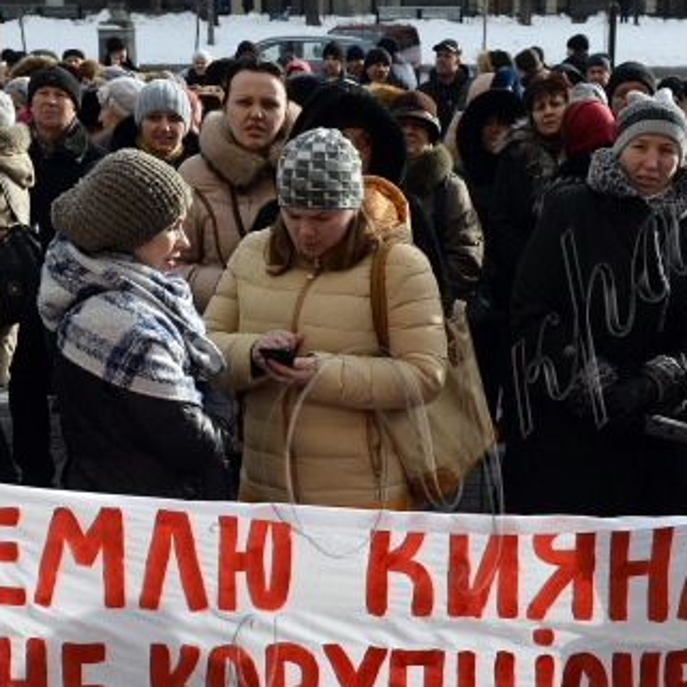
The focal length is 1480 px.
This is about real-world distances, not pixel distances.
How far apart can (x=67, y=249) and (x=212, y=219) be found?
73.2 inches

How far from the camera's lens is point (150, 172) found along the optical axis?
3.80 metres

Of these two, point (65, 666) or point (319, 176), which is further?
point (319, 176)

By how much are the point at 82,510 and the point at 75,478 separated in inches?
25.0

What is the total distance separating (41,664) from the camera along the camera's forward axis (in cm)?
329

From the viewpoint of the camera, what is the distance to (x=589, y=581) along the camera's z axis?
325 centimetres

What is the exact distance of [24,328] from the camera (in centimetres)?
690

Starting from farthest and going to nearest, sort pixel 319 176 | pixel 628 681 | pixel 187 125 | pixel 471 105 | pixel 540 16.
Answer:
pixel 540 16 > pixel 471 105 > pixel 187 125 > pixel 319 176 > pixel 628 681

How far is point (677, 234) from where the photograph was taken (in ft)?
15.6

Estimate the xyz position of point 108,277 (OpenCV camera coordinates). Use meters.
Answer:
(-0.60, -0.17, 3.79)

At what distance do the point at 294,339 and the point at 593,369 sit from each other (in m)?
1.10

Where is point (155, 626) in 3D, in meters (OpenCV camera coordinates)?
(-0.42, 0.63, 3.28)

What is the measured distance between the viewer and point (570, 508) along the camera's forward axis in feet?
16.0

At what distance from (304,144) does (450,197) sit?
2.54 metres

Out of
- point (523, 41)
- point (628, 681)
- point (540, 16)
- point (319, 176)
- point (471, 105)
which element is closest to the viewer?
point (628, 681)

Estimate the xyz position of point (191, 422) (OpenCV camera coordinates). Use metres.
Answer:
(-0.39, 0.20, 3.80)

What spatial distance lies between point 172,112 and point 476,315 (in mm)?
1697

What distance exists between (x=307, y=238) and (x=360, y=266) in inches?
7.0

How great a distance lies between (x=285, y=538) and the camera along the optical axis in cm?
327

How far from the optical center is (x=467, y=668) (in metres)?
3.27

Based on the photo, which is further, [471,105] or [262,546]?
[471,105]

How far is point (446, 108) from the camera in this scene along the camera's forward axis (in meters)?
14.1

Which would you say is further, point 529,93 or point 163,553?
point 529,93
